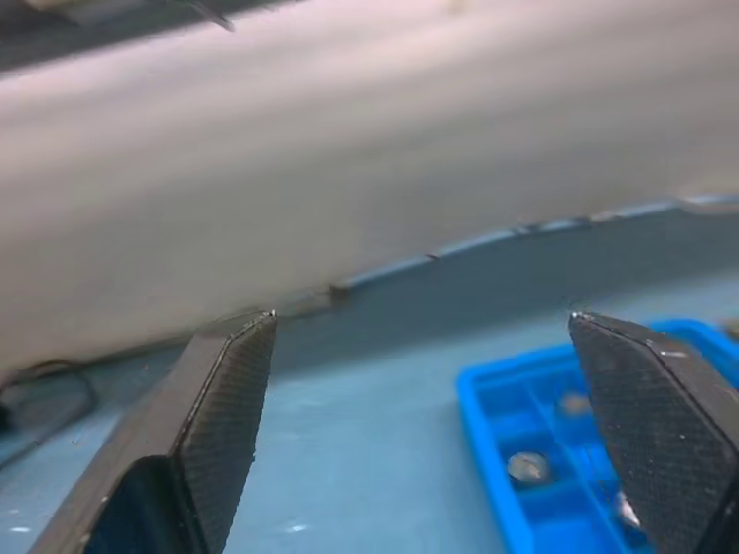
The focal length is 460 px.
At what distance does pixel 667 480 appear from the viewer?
0.072 metres

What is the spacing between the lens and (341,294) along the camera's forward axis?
749 mm

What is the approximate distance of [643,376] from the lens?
0.079 m

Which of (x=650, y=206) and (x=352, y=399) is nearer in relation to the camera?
(x=352, y=399)

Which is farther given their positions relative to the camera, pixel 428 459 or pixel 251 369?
pixel 428 459

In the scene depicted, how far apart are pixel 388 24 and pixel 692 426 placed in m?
0.628

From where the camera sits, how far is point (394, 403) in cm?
49.0

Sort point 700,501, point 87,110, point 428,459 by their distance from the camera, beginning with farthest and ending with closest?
point 87,110, point 428,459, point 700,501

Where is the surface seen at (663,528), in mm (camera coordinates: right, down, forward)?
(47, 41, 73)

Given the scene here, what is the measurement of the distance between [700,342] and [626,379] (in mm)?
396

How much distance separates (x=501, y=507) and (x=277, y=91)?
21.49 inches

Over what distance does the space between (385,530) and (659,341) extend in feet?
1.121

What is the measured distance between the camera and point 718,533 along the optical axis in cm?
6.2

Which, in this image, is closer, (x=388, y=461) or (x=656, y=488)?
(x=656, y=488)

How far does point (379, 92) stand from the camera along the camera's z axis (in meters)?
0.621

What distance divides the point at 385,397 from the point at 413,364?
0.200ft

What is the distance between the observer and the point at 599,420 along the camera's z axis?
93mm

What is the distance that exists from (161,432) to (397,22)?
2.084ft

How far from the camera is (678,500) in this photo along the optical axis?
0.070 meters

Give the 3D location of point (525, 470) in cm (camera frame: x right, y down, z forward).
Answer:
(11.7, 15.0, 34.7)

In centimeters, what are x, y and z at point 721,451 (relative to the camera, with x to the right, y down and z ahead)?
(4.8, 2.4, 6.2)

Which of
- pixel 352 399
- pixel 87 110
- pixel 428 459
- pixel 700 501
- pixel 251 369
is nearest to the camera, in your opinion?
pixel 700 501

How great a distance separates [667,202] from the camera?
0.734 meters
